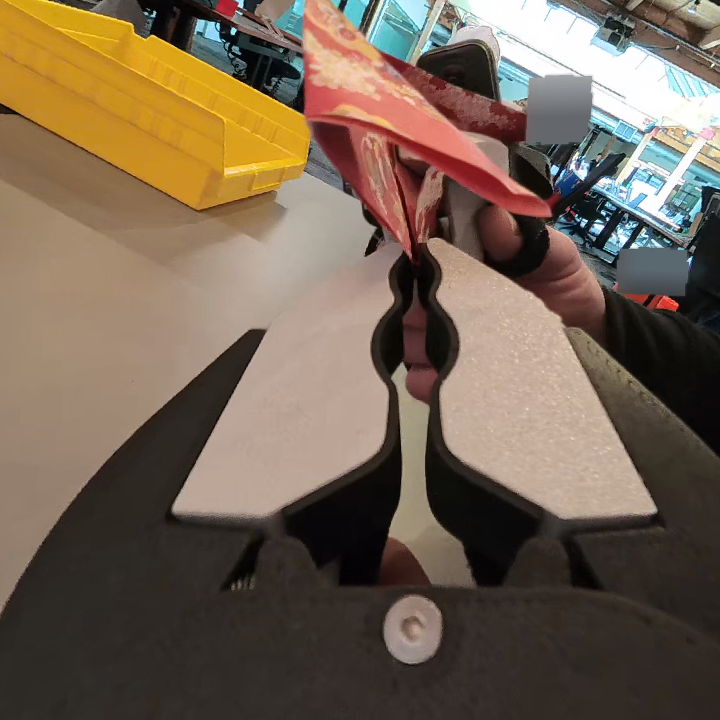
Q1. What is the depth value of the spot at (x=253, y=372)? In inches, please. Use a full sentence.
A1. Looking through the camera, the spot at (x=253, y=372) is about 3.5 in away.

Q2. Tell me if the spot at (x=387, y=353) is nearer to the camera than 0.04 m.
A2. no

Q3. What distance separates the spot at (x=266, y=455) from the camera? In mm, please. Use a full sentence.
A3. The range from the camera to the spot at (x=266, y=455) is 75 mm.

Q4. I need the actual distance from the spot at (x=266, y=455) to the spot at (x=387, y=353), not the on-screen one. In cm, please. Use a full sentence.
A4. The spot at (x=266, y=455) and the spot at (x=387, y=353) are 3.3 cm apart.

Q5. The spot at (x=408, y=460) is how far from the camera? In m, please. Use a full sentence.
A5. The spot at (x=408, y=460) sits 0.338 m from the camera.

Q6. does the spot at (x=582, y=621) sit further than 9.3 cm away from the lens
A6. no

